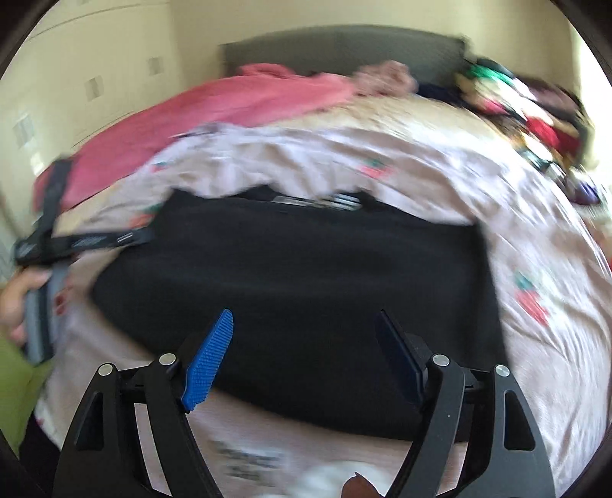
1. Depth estimate for the surface at (253, 131), please. Answer in m.
0.595
2. Tell me which of the surface at (211, 67) and the surface at (443, 194) is more distant from the lens.
surface at (211, 67)
3. What is the depth value of the surface at (245, 371) in m?
0.149
4. Which sits further from the lens, the surface at (492, 240) or the surface at (376, 123)?
surface at (376, 123)
